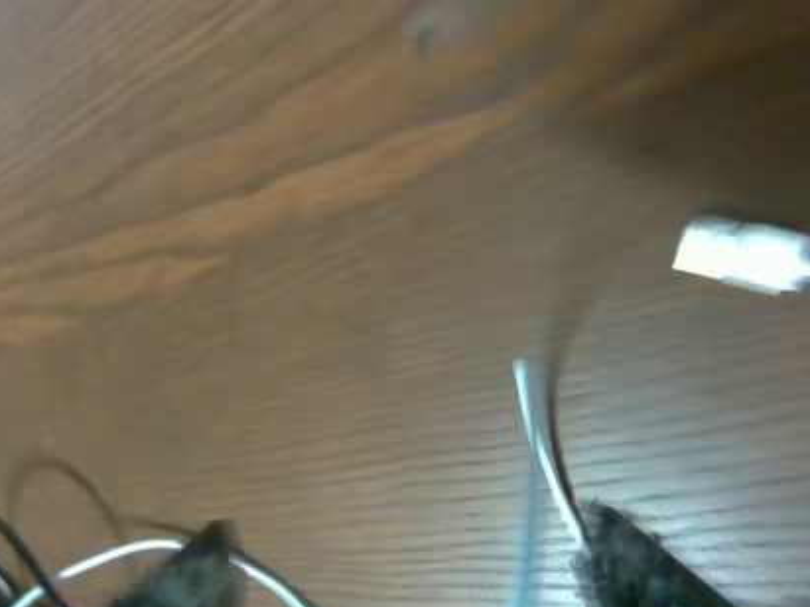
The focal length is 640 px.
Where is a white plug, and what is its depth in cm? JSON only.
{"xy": [759, 257], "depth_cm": 15.9}
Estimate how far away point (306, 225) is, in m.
0.230
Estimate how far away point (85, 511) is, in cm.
32.8
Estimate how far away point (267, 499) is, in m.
0.259
